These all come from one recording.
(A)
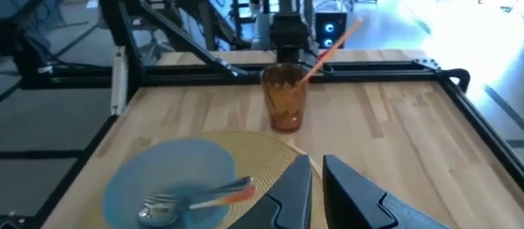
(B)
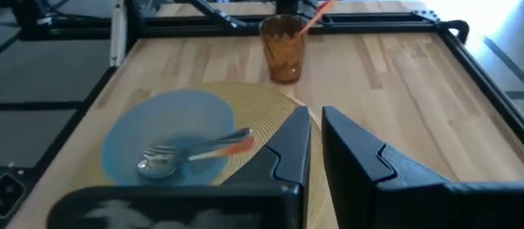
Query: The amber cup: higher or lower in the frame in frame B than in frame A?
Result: higher
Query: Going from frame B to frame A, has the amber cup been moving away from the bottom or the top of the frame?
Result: the top
